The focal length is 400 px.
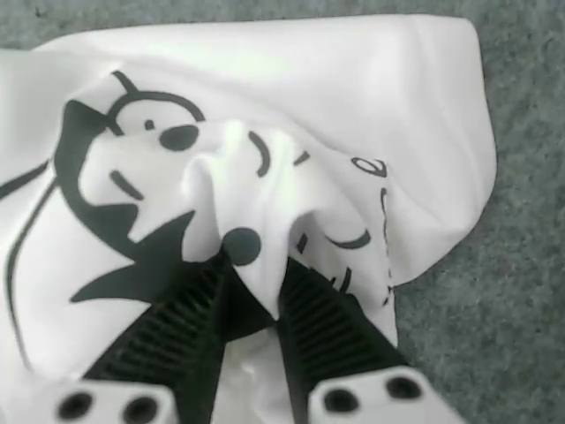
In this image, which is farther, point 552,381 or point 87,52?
point 552,381

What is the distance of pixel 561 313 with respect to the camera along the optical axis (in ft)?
0.46

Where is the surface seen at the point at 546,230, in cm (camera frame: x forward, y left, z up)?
(13.6, -9.1, -0.8)

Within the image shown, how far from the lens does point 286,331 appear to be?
97 millimetres

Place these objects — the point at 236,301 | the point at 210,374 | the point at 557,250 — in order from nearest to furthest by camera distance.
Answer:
1. the point at 210,374
2. the point at 236,301
3. the point at 557,250

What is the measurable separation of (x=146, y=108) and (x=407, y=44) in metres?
0.08

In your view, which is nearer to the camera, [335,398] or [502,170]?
[335,398]

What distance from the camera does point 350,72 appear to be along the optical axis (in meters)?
0.12

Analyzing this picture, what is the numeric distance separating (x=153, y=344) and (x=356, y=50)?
98 millimetres

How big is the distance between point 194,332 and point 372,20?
102 mm

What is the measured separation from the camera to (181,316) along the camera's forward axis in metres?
0.10

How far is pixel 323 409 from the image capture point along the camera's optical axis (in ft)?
0.24

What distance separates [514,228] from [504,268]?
0.047 ft

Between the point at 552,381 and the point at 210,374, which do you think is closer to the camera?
the point at 210,374

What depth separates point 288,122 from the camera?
120 mm

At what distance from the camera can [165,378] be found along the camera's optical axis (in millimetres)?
81

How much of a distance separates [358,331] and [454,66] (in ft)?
0.28

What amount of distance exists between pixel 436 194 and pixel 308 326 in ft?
0.20

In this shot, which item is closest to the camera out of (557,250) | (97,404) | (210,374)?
(97,404)

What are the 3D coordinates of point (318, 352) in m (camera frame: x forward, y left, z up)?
(0.088, -0.009, -0.032)

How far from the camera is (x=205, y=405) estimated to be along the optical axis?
0.302ft

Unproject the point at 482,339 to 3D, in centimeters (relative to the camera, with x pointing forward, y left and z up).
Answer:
(14.2, -7.2, -4.7)

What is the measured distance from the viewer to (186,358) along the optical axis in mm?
86
